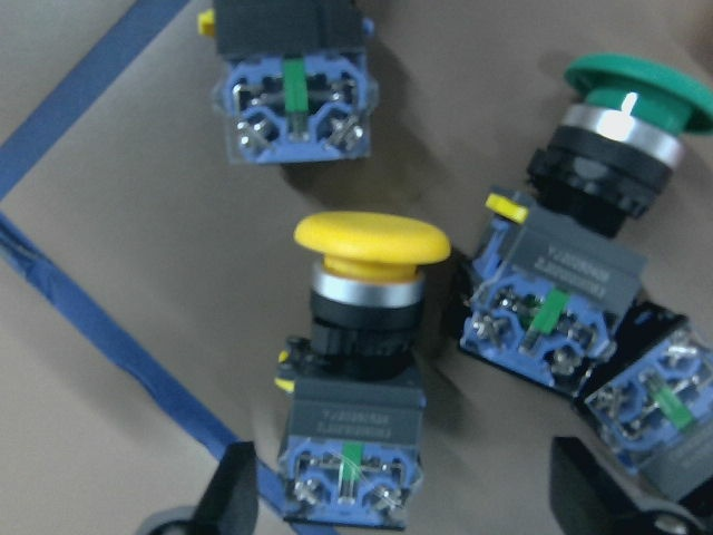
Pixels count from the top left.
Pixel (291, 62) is 2.9 cm above the work surface.
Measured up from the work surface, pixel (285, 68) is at 2.9 cm.
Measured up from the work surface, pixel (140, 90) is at 0.0 cm.
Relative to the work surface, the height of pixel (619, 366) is 2.8 cm.
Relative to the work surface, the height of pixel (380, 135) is 0.0 cm.
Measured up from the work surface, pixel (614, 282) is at 3.0 cm.
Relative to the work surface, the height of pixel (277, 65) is 2.9 cm.
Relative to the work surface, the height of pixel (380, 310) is 3.1 cm.
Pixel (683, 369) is 2.7 cm above the work surface.
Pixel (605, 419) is 2.7 cm above the work surface.
